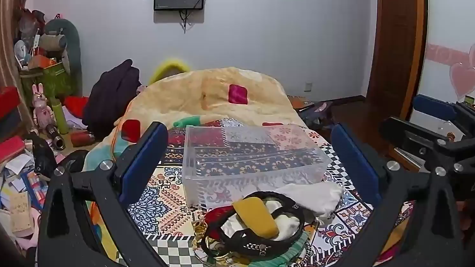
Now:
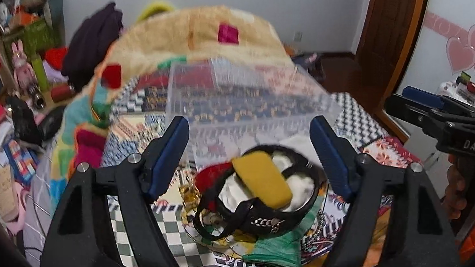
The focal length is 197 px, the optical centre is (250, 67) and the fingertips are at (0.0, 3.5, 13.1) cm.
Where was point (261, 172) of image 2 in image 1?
[254, 211]
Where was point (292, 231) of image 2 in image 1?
[280, 257]
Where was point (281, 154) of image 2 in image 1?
[274, 199]
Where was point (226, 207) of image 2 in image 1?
[226, 235]
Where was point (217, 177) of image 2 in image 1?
[222, 216]
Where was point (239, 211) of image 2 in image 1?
[234, 238]
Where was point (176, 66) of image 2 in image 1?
[191, 128]
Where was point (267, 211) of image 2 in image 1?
[257, 239]
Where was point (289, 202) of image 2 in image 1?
[277, 234]
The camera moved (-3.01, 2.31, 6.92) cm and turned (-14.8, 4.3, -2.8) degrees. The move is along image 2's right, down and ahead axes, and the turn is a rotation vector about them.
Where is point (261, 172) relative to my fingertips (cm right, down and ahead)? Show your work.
In image 1: (254, 211)
Lens distortion: too large to triangulate
Estimated depth ≈ 17.3 cm
Right of the camera ≈ 1.1 cm
Down from the camera ≈ 10.3 cm
Offset = (right, down, depth) - fingertips = (1.1, 10.3, 17.3) - (0.0, 3.5, 13.1) = (1.1, 6.8, 4.2) cm
Between the fingers? no
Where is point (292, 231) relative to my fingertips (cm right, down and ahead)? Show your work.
In image 1: (280, 257)
Lens distortion: too large to triangulate
Estimated depth ≈ 14.6 cm
Right of the camera ≈ 4.3 cm
Down from the camera ≈ 16.8 cm
Offset = (right, down, depth) - fingertips = (4.3, 16.8, 14.6) - (0.0, 3.5, 13.1) = (4.3, 13.3, 1.5) cm
Between the fingers? no
